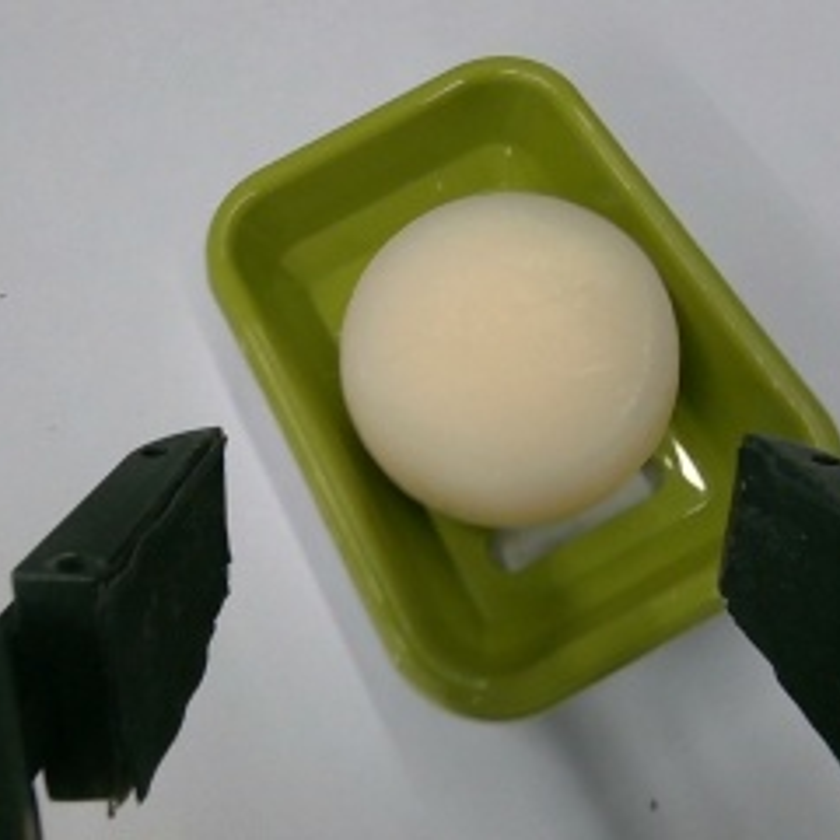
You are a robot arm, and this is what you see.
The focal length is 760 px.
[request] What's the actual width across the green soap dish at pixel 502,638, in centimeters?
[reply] roughly 9.1 centimeters
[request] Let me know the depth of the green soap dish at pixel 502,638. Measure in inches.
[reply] roughly 6.1 inches
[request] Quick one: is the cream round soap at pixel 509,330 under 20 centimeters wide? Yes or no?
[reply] yes
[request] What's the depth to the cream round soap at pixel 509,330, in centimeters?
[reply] roughly 14.3 centimeters
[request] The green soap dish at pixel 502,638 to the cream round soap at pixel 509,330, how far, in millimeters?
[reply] roughly 63 millimeters
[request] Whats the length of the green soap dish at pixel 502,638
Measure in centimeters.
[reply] roughly 12.8 centimeters
